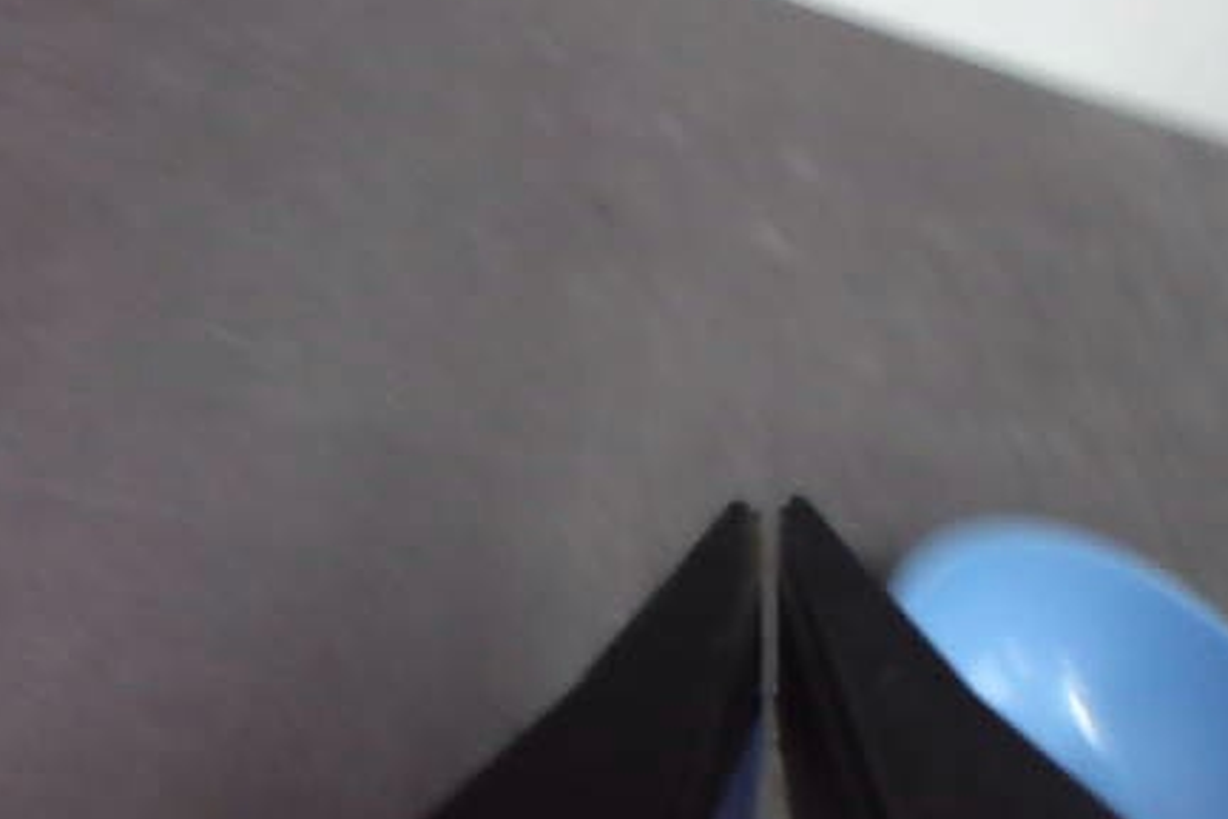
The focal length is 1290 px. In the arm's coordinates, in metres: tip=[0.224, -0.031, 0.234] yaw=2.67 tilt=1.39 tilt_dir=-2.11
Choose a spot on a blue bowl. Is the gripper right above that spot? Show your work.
Blue bowl: at (1135, 698)
Where the gripper would land: below the picture
Error right in the picture ~ 0.182 m
Error up in the picture ~ 0.170 m
Picture right, in the arm's axes = (cos(yaw), sin(yaw)) = (cos(2.67), sin(2.67)) = (-0.891, 0.454)
Picture up, in the arm's axes = (-sin(yaw), cos(yaw)) = (-0.454, -0.891)
Move = error right * picture right + error up * picture up = 0.182 * (-0.891, 0.454) + 0.170 * (-0.454, -0.891) = (-0.239, -0.069) m
Target = tip + move = (0.224, -0.031) + (-0.239, -0.069) = (-0.015, -0.100) m
Length of the move = sqrt((-0.239)**2 + (-0.069)**2) = 0.249 m
Lined up (within 0.02 m)? 0.249 >= 0.02, so no
